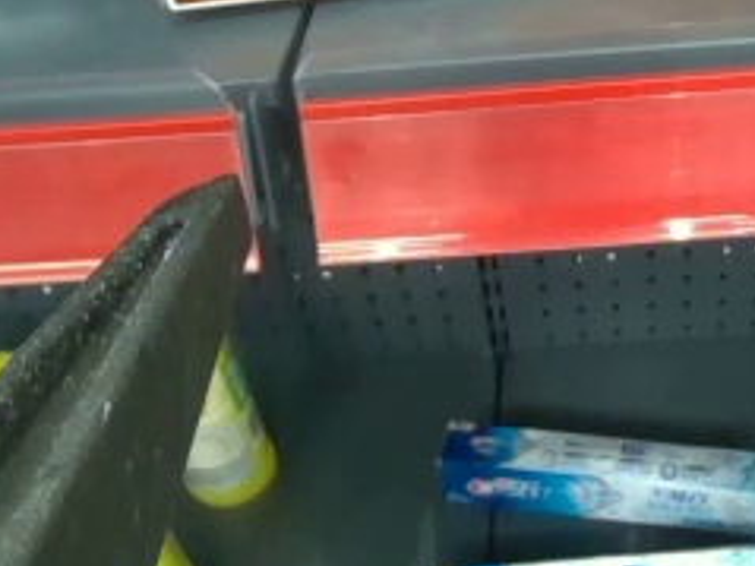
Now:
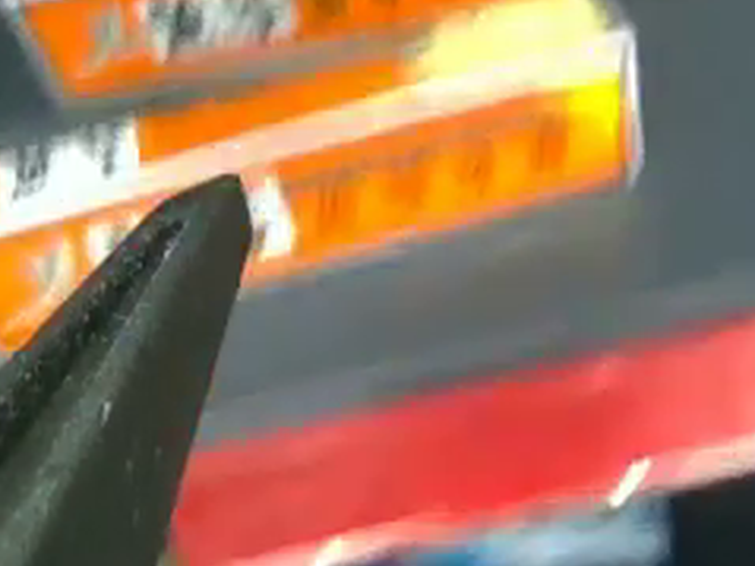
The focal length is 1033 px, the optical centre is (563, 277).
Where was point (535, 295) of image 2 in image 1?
[727, 4]
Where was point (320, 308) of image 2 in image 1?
out of view
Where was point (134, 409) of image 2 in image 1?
on the gripper
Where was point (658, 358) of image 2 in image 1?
out of view
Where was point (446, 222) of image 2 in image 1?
out of view
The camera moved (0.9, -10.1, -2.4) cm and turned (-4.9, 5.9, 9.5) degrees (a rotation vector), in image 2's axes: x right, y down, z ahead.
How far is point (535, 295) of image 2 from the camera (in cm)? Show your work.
Same point in image 1: (727, 4)
Lens distortion: small
With the camera's turn undone = (727, 4) rotated by (4.9, -5.9, -9.5) degrees = (567, -105)
Shift in y = -105 - 295 = -400 px
Pixels from centre = -105 - 277 = -382 px
Depth = (focal length · move down - pixels from centre · move ahead) / shift = (1033 · (-10.1) - (-382) · (-2.4)) / (-400) = (-10433.3 - 916.8) / (-400) = -11350.1 / (-400) = 28.4 cm
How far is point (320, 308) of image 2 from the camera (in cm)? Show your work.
Same point in image 1: out of view, so can't triangulate
Depth by eye ≈ 29.3 cm
